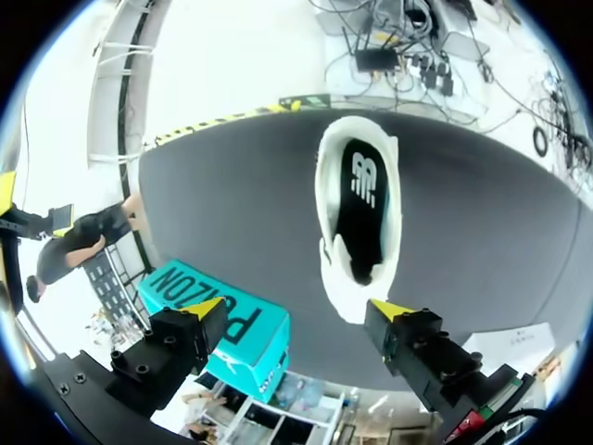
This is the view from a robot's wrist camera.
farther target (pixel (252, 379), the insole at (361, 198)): Pixel (252, 379).
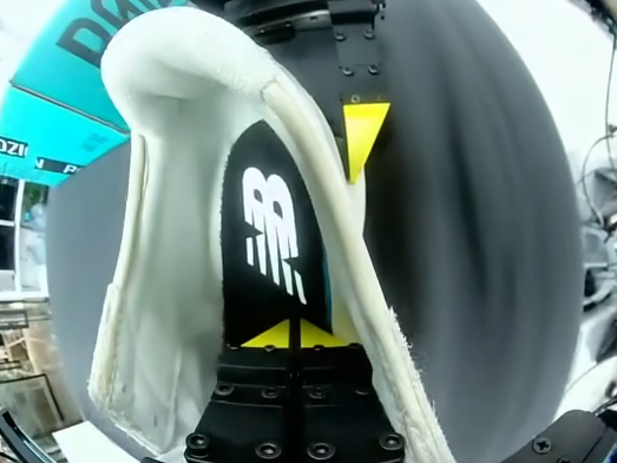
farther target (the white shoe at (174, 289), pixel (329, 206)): The white shoe at (174, 289).
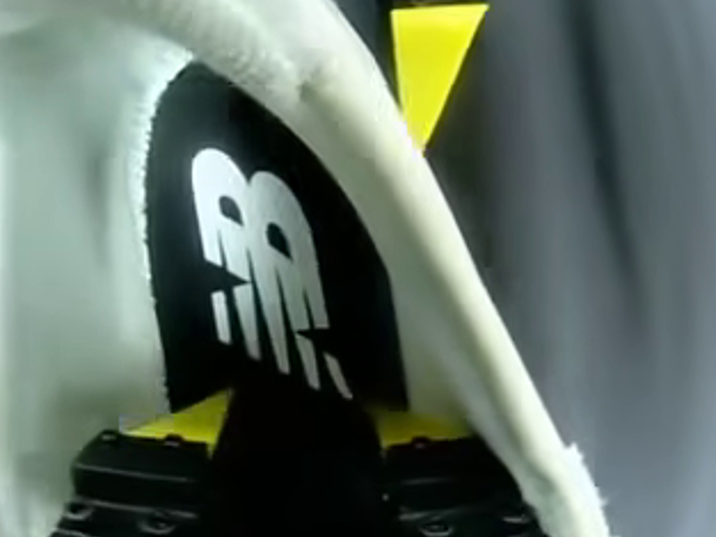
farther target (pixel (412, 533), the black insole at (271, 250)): The black insole at (271, 250).
